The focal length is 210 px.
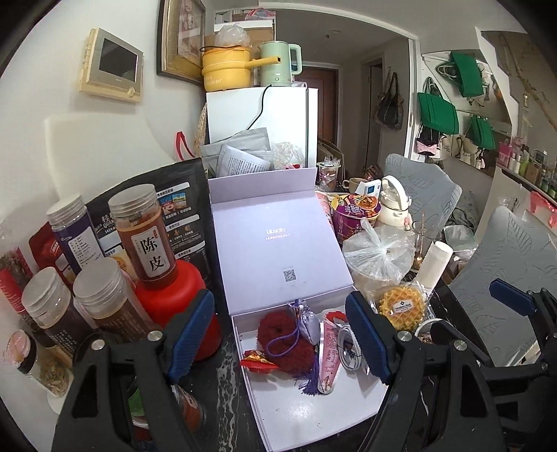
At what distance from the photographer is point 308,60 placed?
2.62 meters

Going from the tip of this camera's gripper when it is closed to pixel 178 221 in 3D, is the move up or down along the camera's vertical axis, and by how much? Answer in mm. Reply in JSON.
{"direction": "up", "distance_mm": 57}

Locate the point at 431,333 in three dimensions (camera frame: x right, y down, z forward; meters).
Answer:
(0.104, 0.067, 0.105)

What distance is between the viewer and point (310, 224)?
16.26 inches

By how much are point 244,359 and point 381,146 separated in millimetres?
2578

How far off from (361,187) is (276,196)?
1.224 feet

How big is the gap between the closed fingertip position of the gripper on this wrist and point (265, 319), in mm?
211

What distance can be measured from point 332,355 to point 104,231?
0.40 m

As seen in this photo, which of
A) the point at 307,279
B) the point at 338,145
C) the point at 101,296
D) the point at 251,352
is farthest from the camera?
the point at 338,145

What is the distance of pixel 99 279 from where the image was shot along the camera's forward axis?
0.14 meters

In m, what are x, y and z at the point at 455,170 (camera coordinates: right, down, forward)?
(1.851, -0.681, 1.576)

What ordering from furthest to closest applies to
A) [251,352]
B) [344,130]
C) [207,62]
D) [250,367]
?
1. [344,130]
2. [207,62]
3. [251,352]
4. [250,367]

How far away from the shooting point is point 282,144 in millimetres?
678

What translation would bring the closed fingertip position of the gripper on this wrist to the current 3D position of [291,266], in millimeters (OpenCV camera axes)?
(24, 19, 235)

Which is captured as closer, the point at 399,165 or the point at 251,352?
the point at 251,352

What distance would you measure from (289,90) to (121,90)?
2.353ft

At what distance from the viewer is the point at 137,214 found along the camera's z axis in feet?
0.60

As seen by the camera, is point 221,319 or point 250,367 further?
point 221,319

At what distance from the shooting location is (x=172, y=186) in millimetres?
293

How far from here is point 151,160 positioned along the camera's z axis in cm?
48.2

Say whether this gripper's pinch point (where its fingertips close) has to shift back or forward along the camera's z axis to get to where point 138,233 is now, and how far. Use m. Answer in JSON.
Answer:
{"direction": "forward", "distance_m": 0.059}

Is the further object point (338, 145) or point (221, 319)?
point (338, 145)

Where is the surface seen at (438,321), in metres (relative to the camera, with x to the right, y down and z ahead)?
(0.105, 0.056, 0.102)

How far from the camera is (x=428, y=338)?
11.18 inches

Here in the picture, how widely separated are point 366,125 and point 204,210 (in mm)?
3086

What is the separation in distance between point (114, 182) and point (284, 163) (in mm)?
518

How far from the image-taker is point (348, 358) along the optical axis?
28.6cm
